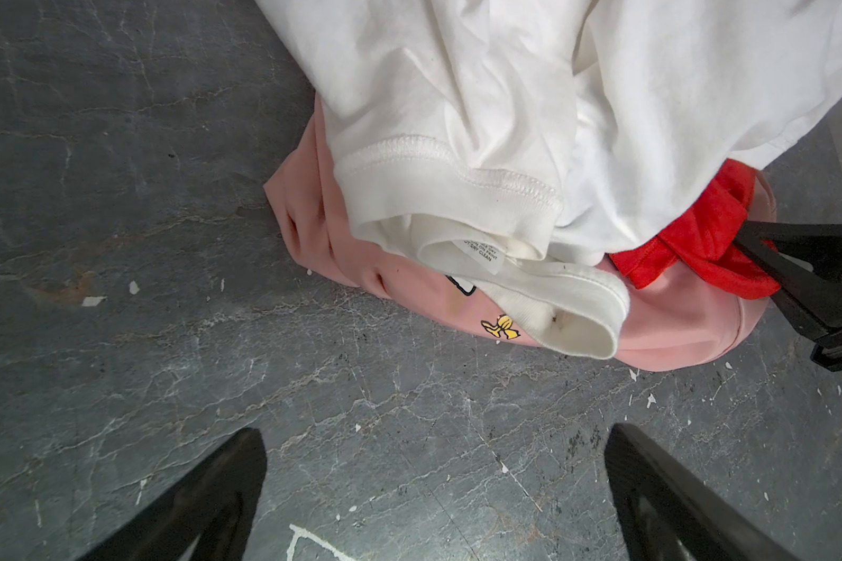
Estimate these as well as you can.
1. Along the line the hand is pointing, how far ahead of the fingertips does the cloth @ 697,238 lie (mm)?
156 millimetres
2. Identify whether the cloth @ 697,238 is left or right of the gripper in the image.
right
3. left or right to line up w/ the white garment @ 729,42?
right
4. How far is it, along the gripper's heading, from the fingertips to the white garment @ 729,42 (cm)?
12.0 centimetres
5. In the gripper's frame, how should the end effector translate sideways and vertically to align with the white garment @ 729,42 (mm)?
right 134 millimetres and up 96 millimetres
